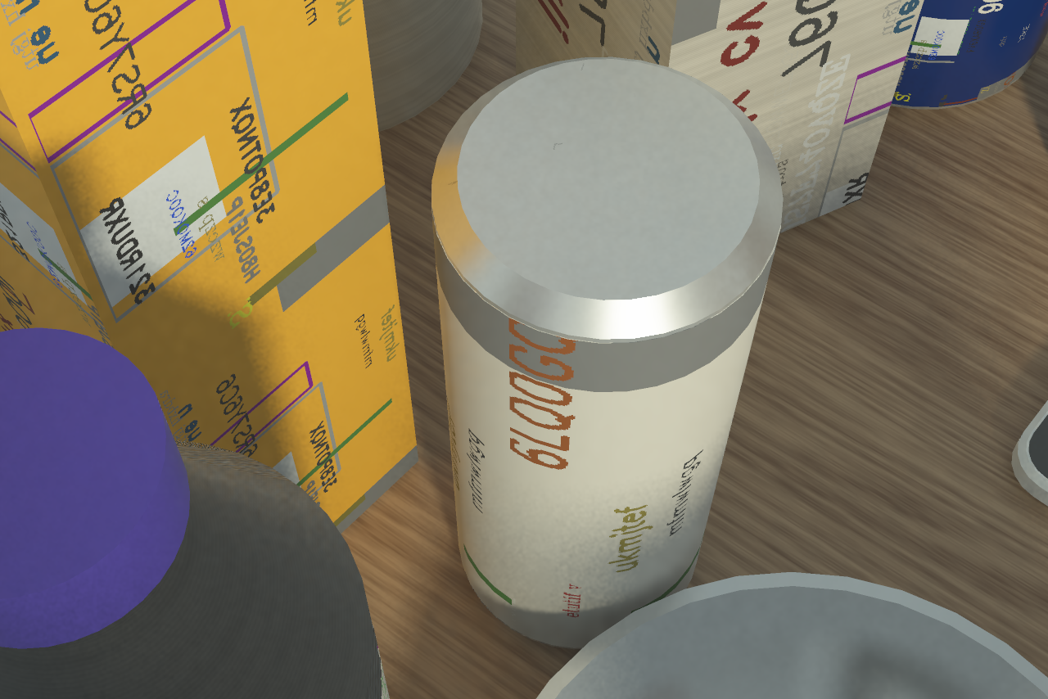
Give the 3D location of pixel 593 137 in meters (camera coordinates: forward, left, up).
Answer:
(0.231, -0.010, 0.032)

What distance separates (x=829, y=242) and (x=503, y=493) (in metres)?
0.148

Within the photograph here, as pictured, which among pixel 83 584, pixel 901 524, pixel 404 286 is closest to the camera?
pixel 83 584

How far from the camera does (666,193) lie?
0.741ft

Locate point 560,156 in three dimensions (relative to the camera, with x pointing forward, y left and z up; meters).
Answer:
(0.229, -0.005, 0.029)

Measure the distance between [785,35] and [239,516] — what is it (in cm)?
18.2

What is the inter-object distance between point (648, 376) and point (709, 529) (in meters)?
0.124

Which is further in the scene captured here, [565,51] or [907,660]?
[565,51]

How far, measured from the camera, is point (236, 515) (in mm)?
180

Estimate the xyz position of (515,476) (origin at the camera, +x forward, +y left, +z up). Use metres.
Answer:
(0.263, 0.001, -0.022)

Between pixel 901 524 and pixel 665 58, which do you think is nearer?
pixel 665 58

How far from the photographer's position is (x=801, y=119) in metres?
0.346

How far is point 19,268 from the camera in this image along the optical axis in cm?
24.0

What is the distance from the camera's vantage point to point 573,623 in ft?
1.024

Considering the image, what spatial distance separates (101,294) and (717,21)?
5.52 inches

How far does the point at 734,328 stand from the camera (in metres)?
0.230

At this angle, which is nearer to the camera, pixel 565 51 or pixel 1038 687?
pixel 1038 687

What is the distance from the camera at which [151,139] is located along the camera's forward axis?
0.206 metres

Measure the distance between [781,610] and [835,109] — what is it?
11.7 centimetres

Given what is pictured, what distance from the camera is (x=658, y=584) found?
0.306 m

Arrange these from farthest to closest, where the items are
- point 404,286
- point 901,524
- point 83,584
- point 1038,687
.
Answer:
point 404,286 > point 901,524 > point 1038,687 > point 83,584

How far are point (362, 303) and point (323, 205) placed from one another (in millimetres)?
35

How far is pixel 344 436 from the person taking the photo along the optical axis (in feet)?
1.025
